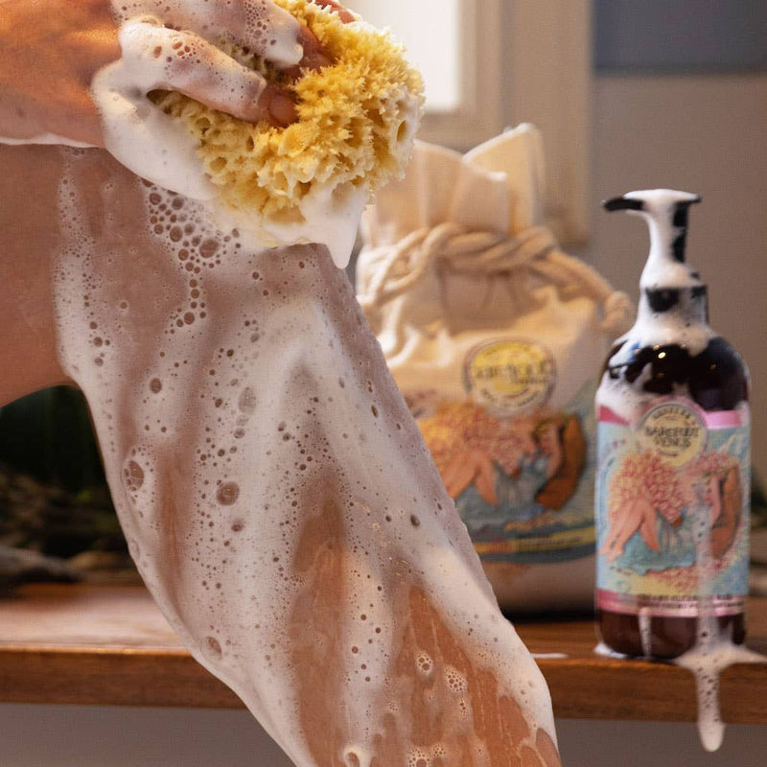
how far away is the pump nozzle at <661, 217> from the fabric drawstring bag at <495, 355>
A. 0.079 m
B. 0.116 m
B
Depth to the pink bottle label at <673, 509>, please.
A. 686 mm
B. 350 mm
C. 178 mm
A
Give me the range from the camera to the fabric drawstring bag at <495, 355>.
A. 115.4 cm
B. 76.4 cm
B
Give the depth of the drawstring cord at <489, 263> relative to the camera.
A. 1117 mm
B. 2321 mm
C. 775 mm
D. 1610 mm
C
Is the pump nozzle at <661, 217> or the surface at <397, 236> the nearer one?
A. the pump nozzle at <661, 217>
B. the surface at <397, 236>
A
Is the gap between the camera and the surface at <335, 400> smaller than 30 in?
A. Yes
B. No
A
